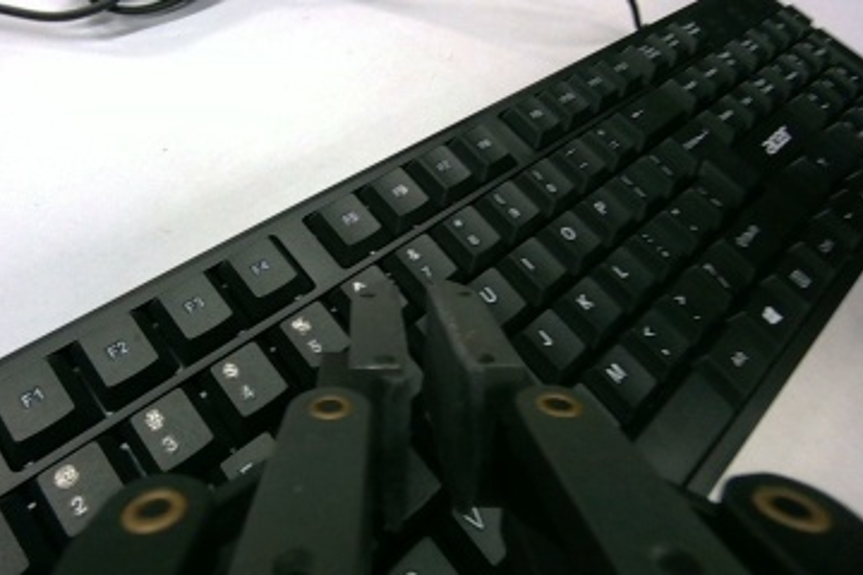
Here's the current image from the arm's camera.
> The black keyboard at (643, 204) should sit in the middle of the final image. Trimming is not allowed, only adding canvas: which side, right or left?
right
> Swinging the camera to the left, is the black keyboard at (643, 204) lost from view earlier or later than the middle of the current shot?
earlier
